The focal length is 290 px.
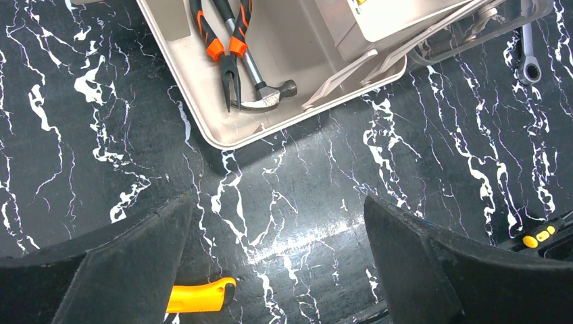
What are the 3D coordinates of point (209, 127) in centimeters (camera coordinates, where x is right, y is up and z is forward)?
(-8.4, 4.4, 34.5)

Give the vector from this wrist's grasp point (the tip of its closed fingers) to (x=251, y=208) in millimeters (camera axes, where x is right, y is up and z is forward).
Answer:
(-34, -34, 200)

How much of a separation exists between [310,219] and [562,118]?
0.461 m

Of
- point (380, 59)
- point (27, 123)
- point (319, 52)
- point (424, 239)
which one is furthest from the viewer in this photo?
point (319, 52)

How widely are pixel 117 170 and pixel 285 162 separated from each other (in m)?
0.193

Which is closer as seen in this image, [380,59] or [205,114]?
[380,59]

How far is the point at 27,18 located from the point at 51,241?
0.807 feet

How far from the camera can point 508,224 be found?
1.400 ft

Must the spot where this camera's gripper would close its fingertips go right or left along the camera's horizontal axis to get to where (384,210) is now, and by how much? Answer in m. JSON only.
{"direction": "right", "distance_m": 0.045}

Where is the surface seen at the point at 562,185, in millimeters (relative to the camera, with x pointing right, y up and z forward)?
(445, -33, 457)

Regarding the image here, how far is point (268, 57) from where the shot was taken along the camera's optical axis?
1.217ft

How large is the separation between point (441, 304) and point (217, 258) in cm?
29.0

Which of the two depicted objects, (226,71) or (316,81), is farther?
(316,81)

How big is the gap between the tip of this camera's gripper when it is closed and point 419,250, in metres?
0.075

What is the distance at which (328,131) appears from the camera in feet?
1.253

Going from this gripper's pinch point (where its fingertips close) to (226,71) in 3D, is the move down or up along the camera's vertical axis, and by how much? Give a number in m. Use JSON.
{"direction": "up", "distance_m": 0.125}

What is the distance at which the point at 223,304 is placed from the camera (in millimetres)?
329

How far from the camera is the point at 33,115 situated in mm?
310

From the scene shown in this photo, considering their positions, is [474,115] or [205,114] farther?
[474,115]

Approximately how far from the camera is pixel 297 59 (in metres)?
0.381

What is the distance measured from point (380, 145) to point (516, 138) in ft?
0.777

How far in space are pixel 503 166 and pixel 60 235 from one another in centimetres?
58.8

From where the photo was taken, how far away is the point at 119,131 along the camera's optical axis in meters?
0.328

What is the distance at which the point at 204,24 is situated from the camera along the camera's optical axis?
1.116 ft

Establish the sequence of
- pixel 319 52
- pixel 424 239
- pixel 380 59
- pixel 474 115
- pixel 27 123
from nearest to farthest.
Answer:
1. pixel 424 239
2. pixel 380 59
3. pixel 27 123
4. pixel 319 52
5. pixel 474 115

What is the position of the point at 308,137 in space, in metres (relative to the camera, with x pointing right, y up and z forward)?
(0.035, 0.035, 0.375)

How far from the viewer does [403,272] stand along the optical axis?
0.102m
